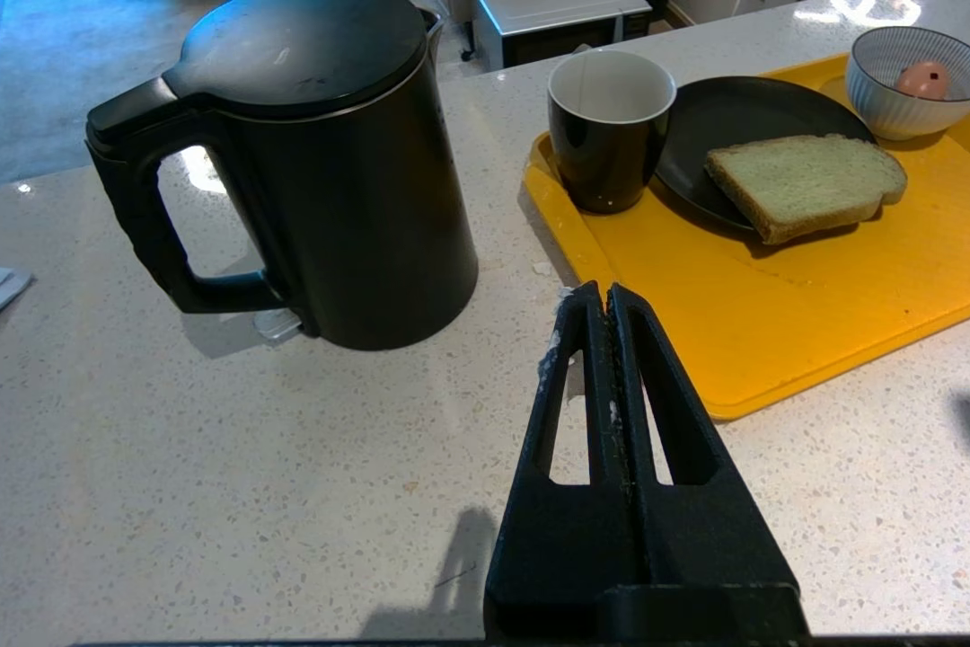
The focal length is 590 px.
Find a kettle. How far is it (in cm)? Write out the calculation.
Pixel: (333, 171)
Edge pixels: (111, 204), (451, 153)
Span in pixels = sqrt((451 - 111)**2 + (204 - 153)**2) = 344 px
True span ~ 16.7 cm
Depth = focal length * true span / span in pixels = 590 * 16.7 / 344 = 28.6 cm
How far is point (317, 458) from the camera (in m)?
0.356
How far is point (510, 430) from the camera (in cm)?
36.9
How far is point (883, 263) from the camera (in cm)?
44.8
